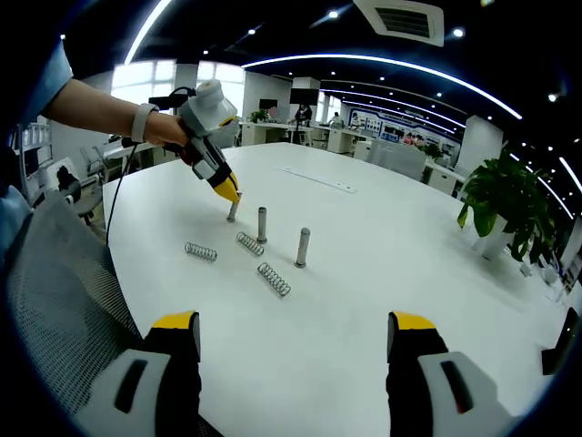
In camera coordinates, the point at (270,195) has a depth of 0.471 metres.
In this image, the depth of the point at (423,294) is roughly 0.233 metres.
The camera sees the point at (426,116) at a depth of 4.801 metres.
Measured from the camera, the point at (327,131) is 5.490 metres away.
The scene depth at the point at (366,148) is 2.526 metres.
The camera sees the point at (211,226) at a depth of 0.329 metres.
